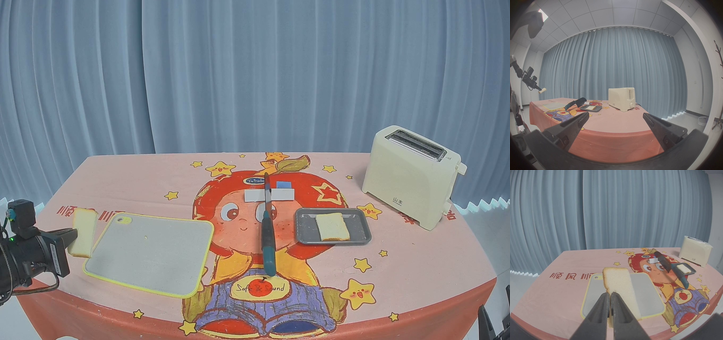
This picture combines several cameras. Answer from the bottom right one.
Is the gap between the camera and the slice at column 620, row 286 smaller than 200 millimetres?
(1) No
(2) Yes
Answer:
2
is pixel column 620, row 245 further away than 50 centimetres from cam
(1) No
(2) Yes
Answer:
2
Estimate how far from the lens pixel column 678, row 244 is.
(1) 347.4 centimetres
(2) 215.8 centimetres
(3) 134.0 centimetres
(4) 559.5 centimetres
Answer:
3
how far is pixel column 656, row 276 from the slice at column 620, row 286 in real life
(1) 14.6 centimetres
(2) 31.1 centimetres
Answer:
2
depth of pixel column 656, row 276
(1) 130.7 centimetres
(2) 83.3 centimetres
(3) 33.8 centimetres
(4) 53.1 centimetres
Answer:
3
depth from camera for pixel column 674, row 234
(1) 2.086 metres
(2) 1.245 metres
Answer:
2
